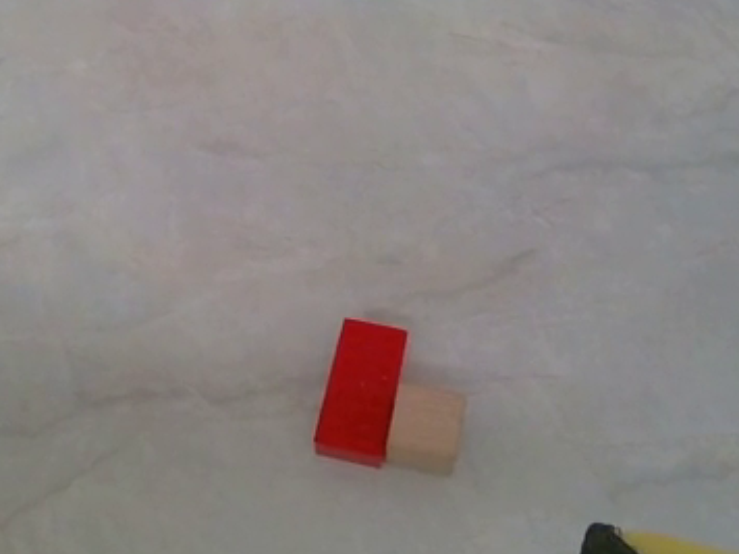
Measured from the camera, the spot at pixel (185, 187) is 454 millimeters away.
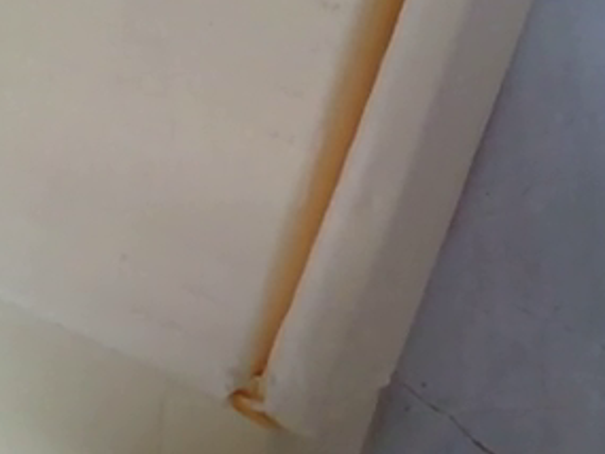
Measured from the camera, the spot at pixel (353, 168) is 74 millimeters away.
